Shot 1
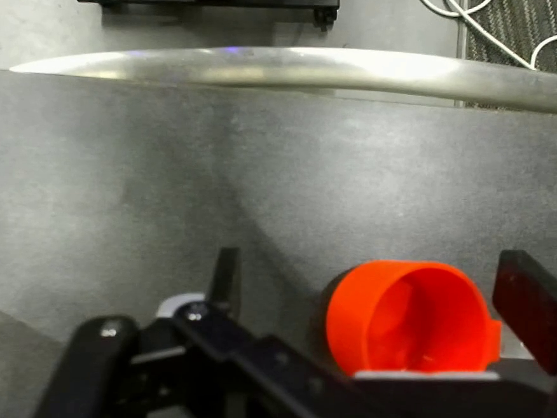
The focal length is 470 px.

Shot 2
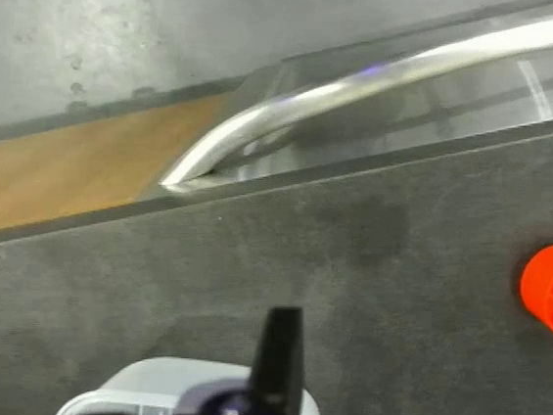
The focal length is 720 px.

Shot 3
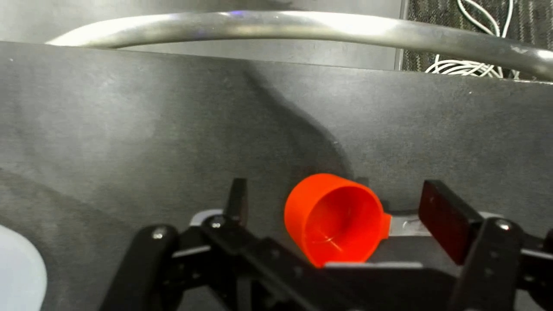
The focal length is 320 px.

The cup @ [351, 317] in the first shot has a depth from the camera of 0.17 metres.
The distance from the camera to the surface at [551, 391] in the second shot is 0.48 metres.
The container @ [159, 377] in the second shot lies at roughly 0.45 metres from the camera.
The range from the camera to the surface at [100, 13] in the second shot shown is 1.28 metres.
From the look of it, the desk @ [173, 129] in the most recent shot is 0.21 metres from the camera.
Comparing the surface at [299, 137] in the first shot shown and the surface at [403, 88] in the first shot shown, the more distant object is the surface at [403, 88] in the first shot shown.
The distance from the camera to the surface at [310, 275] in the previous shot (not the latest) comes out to 0.48 metres.
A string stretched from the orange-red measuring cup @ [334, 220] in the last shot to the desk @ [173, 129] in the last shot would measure 0.12 metres.
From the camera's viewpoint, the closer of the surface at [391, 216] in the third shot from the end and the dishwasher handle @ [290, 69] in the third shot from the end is the surface at [391, 216] in the third shot from the end.
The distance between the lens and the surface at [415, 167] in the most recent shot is 0.22 metres.
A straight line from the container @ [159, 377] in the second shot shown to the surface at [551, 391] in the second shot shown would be 0.27 metres long.
